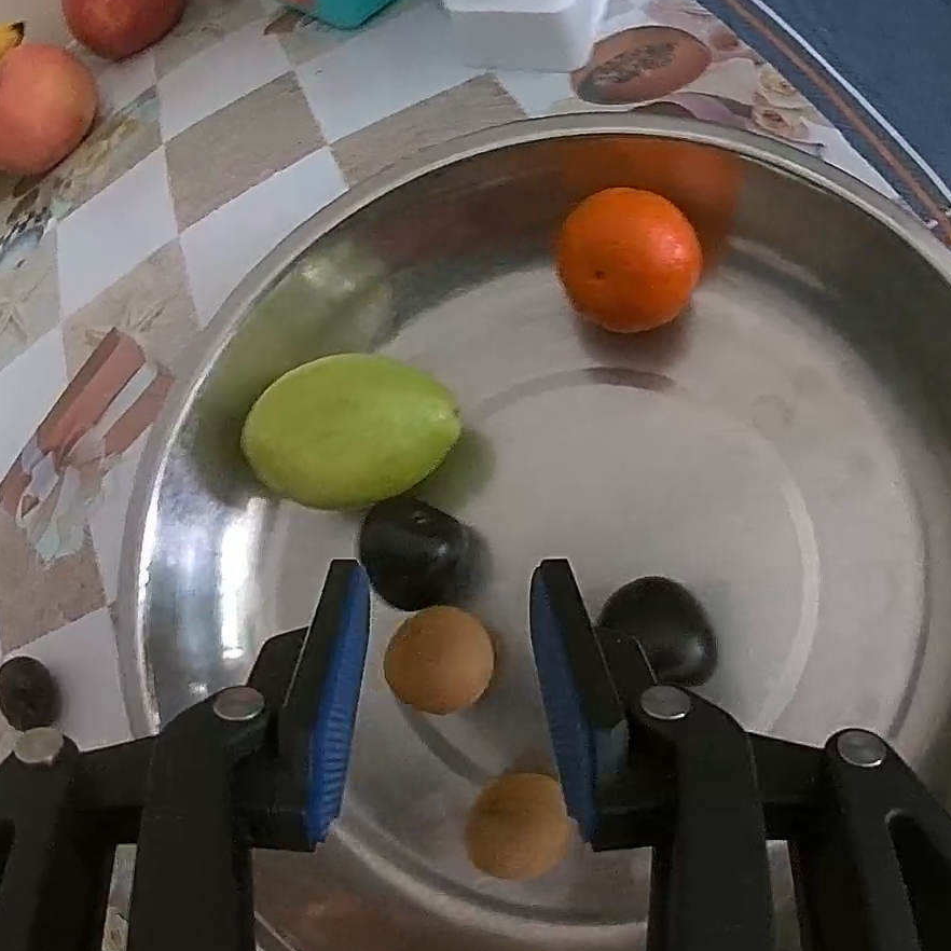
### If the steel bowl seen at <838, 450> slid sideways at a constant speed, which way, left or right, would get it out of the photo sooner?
Right

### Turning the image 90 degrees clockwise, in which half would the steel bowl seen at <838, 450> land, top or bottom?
Bottom

